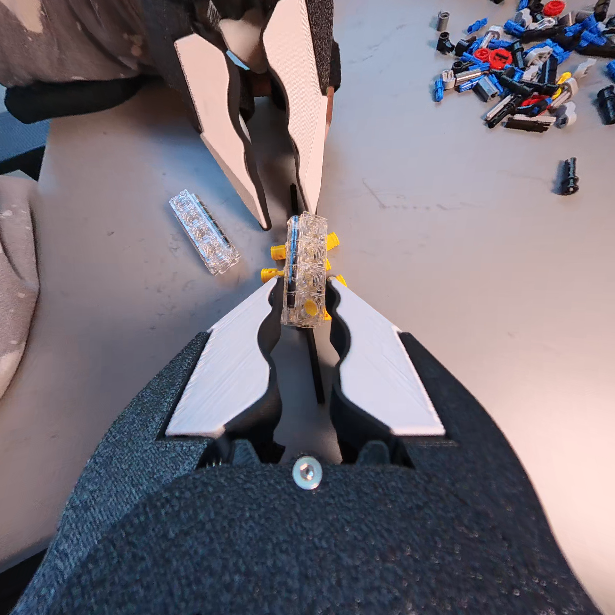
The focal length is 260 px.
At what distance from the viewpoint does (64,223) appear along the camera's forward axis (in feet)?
0.757

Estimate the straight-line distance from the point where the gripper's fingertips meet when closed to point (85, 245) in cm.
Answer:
20.4

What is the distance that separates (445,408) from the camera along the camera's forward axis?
69 millimetres

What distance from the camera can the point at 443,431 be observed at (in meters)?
0.063

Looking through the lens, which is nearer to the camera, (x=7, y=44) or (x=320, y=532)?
(x=320, y=532)

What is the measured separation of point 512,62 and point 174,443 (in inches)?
11.97

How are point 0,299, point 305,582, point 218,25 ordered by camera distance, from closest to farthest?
point 305,582 < point 218,25 < point 0,299

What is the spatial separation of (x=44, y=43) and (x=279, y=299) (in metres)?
0.324

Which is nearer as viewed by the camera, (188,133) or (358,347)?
(358,347)

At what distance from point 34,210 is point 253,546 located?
0.345 m

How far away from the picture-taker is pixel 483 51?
0.193m

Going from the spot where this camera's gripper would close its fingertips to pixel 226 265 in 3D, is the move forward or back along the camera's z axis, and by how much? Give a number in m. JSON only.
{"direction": "forward", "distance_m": 0.031}

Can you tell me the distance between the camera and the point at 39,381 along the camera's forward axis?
19.0cm

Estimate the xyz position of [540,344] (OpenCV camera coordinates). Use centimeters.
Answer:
(12.4, 2.0, 13.7)

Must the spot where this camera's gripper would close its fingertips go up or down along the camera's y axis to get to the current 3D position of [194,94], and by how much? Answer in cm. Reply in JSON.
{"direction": "up", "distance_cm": 10.2}

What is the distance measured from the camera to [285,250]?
0.155 metres

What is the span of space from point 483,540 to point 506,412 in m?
0.115

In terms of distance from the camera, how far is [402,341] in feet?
0.301

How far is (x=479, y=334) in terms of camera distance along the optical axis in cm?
14.4

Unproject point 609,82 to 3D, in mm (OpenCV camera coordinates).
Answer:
(199, -149, 170)

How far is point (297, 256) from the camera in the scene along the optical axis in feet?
0.486

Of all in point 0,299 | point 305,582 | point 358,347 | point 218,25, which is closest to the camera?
point 305,582

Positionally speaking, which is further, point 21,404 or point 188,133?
point 188,133

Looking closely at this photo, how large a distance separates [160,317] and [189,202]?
8.6 cm

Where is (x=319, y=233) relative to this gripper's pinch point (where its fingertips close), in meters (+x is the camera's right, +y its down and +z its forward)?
(0.007, -0.030, 0.001)

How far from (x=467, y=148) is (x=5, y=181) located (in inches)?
15.33

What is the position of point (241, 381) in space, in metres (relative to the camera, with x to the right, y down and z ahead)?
(-0.019, 0.022, 0.076)
